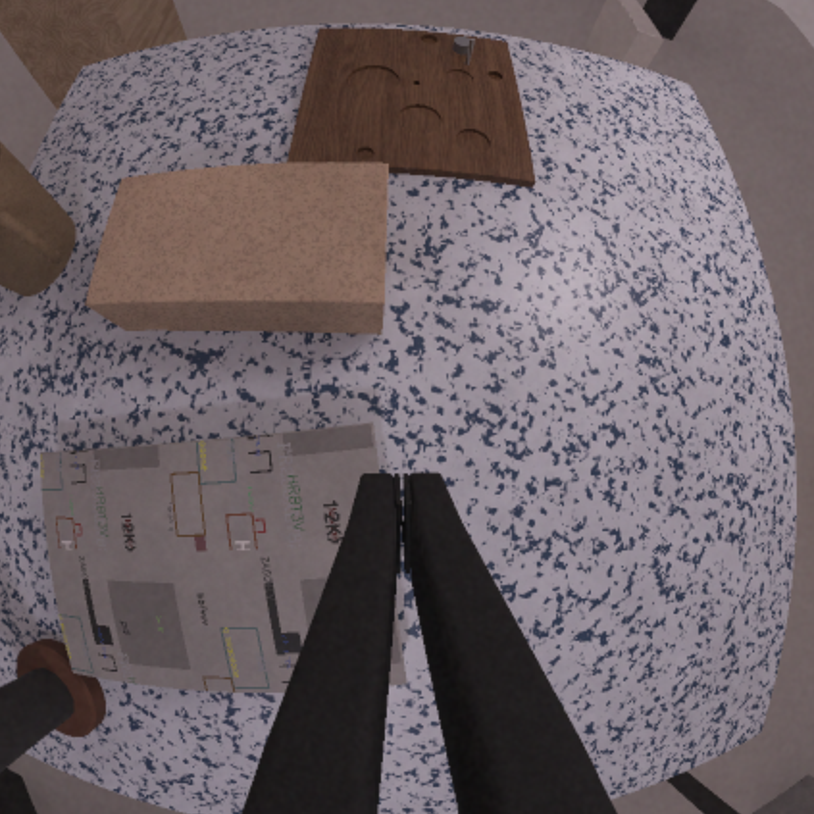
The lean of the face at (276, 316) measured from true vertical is 0°.
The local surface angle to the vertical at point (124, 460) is 90°.
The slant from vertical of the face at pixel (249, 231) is 90°.
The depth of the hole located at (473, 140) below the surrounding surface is 4 millimetres.
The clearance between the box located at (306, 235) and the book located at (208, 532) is 65 millimetres.
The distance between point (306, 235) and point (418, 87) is 223 millimetres.
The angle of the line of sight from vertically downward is 9°.
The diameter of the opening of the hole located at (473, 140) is 30 millimetres.
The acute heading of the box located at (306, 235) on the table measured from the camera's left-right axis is 1°.
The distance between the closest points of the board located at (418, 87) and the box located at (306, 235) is 38 millimetres.
